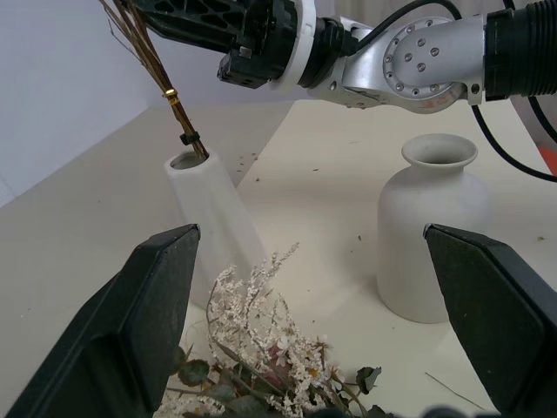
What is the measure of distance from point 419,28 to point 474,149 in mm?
87

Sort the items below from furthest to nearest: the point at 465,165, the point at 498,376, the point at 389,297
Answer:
the point at 389,297
the point at 465,165
the point at 498,376

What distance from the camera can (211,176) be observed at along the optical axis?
25.1cm

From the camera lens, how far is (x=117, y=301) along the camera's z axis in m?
0.063

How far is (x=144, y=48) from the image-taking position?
191mm

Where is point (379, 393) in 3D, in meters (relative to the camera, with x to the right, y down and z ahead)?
(0.070, 0.126, 0.235)

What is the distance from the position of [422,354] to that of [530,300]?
0.218 m

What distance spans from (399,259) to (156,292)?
0.214 m

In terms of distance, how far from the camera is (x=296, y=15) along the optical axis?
21.6cm

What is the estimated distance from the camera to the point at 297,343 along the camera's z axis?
20.6cm

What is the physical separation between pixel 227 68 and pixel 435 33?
13.6 centimetres

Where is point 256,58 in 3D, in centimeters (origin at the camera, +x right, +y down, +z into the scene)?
(-1.4, -10.0, 22.4)

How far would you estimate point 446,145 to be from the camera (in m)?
0.230

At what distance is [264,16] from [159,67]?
0.073 m

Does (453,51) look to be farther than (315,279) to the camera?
No

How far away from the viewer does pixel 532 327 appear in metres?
0.061

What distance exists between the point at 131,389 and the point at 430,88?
0.236 meters

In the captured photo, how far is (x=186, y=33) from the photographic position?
0.681ft

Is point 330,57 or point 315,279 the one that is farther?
point 315,279

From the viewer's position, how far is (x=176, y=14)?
196 mm

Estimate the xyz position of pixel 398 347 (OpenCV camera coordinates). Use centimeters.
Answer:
(9.1, 10.3, 26.0)

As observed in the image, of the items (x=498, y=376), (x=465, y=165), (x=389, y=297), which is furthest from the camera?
(x=389, y=297)

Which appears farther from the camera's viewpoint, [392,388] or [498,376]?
[392,388]
